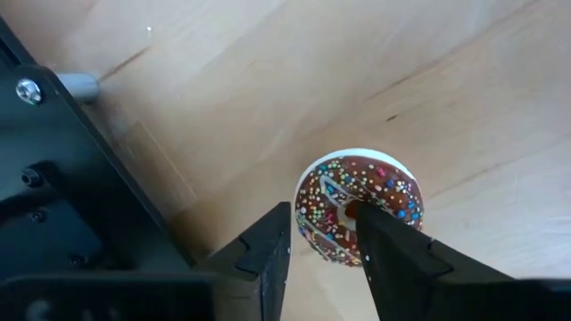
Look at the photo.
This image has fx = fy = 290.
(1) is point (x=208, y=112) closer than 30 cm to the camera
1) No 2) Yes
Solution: 2)
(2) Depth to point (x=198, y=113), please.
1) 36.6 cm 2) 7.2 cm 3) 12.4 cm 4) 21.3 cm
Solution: 3)
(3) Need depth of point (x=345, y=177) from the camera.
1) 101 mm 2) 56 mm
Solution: 1)
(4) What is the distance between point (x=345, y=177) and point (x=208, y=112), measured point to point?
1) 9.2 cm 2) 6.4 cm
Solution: 2)
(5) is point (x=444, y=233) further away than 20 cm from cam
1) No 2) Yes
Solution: 1)
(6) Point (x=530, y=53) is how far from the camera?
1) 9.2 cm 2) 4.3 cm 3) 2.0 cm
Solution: 1)
